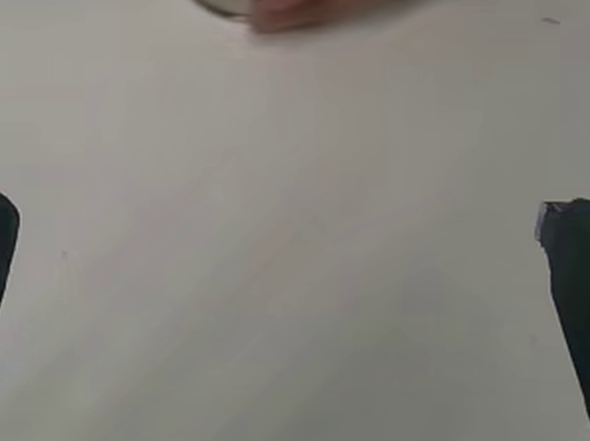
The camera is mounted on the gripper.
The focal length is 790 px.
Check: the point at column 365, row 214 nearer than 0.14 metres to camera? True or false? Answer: False.
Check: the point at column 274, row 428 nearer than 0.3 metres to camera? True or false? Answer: True.
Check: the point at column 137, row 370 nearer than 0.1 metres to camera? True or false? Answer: False.
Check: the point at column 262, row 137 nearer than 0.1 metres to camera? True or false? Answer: False.
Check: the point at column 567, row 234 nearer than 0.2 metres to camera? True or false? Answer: True.
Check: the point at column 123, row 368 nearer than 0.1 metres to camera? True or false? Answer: False.
